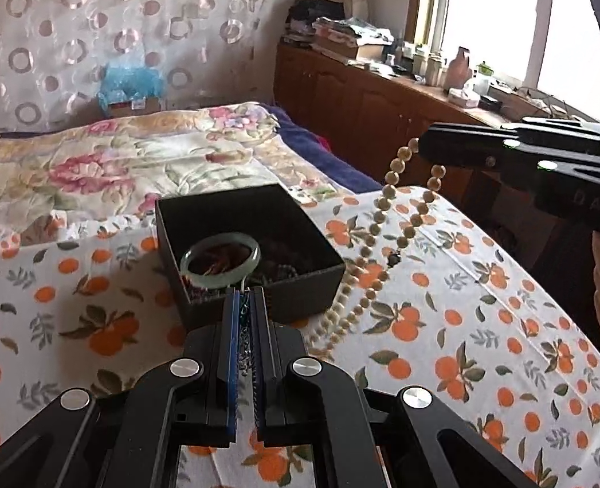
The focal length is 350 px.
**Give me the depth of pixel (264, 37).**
1.98 meters

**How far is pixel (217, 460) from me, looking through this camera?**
0.19 meters

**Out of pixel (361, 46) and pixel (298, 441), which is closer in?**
pixel (298, 441)

